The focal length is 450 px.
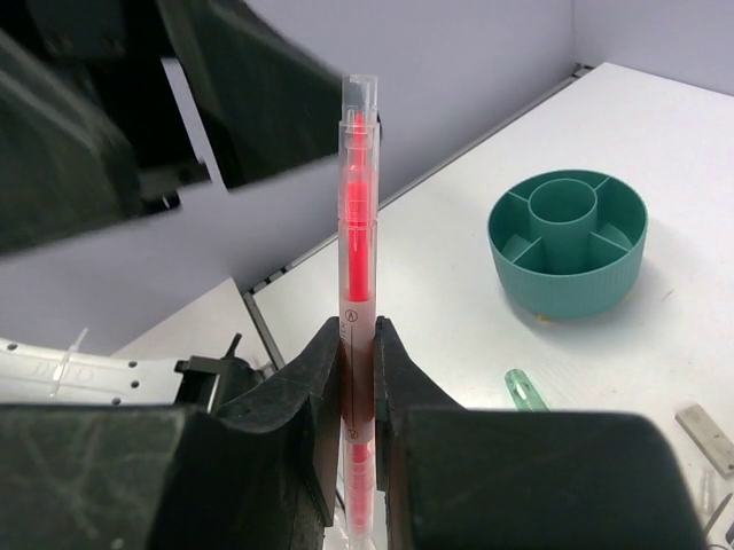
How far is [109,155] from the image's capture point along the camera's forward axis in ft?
0.23

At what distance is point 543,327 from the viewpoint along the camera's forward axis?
48.5 centimetres

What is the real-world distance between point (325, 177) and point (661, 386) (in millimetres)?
509

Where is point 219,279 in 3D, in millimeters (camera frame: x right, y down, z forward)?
(-245, 11, 700)

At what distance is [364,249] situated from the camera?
11.5cm

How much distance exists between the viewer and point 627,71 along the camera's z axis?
2.332 feet

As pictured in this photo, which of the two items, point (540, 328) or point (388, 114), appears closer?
point (540, 328)

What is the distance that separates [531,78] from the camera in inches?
30.72

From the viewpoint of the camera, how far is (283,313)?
63.0cm

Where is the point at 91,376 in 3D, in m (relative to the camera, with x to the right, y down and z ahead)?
(-0.245, 0.090, 0.381)

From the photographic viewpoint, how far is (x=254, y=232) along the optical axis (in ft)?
2.24

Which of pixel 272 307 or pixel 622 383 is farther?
pixel 272 307

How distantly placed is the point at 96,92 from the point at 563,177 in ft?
1.51

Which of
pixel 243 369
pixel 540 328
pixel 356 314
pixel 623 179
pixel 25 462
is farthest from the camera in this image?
pixel 623 179

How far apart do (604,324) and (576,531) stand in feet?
1.61

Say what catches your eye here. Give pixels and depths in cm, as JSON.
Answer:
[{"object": "cup", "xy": [574, 292], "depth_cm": 42.1}, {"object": "red-pink pen", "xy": [358, 206], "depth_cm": 11.1}, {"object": "mint-green eraser", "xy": [525, 390], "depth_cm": 43.9}, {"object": "tan block", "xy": [702, 435], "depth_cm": 36.5}]

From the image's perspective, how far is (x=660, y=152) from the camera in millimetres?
584

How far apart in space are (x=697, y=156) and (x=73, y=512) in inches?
27.43
